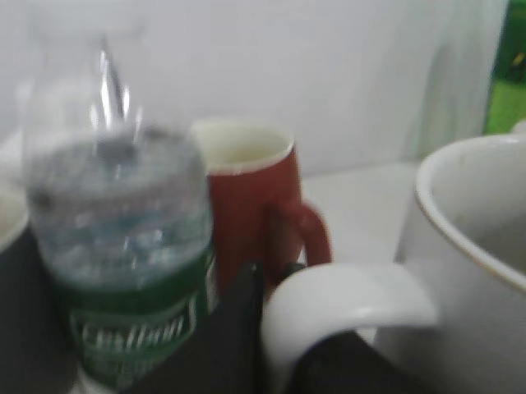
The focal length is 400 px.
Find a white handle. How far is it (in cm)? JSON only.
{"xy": [325, 300], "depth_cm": 7.4}
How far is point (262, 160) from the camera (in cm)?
24.2
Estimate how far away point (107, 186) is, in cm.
12.3
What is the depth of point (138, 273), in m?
0.130
